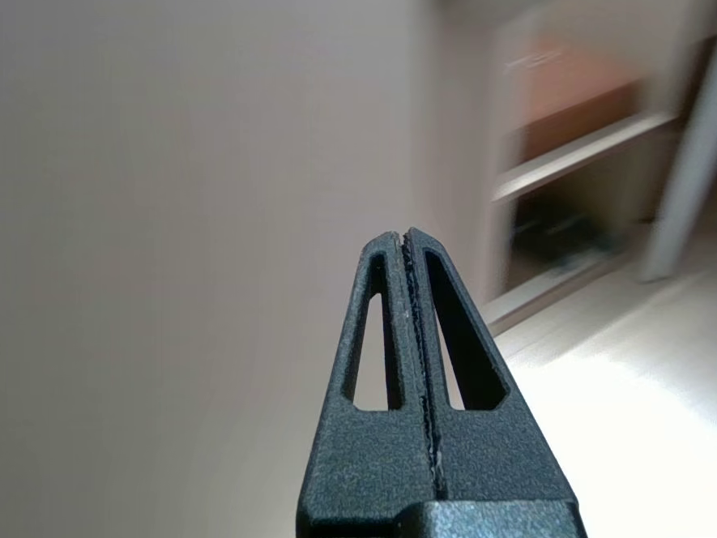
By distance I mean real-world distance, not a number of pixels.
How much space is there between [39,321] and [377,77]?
0.351 meters

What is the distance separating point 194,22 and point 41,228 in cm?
18.9

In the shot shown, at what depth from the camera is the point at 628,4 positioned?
1033 millimetres

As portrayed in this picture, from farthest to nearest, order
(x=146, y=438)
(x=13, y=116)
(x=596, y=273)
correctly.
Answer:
1. (x=596, y=273)
2. (x=146, y=438)
3. (x=13, y=116)

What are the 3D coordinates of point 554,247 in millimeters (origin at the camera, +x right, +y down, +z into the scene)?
(514, -56, 1393)

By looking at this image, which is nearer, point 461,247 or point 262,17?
point 262,17

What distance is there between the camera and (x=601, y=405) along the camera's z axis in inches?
44.81

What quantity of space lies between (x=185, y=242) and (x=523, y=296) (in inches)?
40.31

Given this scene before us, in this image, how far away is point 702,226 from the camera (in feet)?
4.876

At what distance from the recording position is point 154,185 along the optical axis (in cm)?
41.6

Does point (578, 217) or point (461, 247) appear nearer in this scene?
point (461, 247)

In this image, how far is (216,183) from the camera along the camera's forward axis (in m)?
0.442

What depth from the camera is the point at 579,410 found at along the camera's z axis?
113.5cm

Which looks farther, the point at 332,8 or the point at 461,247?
the point at 461,247

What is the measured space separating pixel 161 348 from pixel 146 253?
10.9 cm

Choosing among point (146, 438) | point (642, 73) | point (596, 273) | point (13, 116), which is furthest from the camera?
point (596, 273)

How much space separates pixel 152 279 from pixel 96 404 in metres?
0.146

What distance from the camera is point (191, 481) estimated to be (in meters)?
0.628

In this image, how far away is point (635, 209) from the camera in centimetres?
143.2

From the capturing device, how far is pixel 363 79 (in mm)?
458

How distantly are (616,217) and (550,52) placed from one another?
1.403 feet

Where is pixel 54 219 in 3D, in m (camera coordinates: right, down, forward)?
(-0.228, -0.037, 0.391)

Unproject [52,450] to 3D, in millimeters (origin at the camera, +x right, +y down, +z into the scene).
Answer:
(-296, 176, 502)
